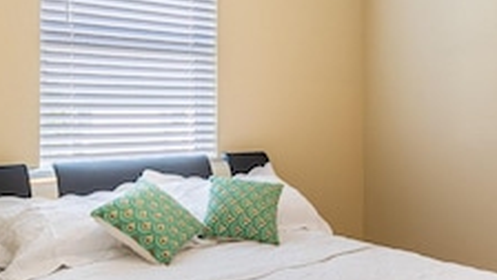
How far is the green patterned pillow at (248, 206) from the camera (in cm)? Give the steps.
Opposite edges: (203, 220), (278, 220)
Physical span ~ 30.2 cm
Span in pixels = 278 - 203 = 75 px
Focal length ~ 590 px
Depth = focal length * physical span / span in pixels = 590 * 30.2 / 75 = 237.6 cm
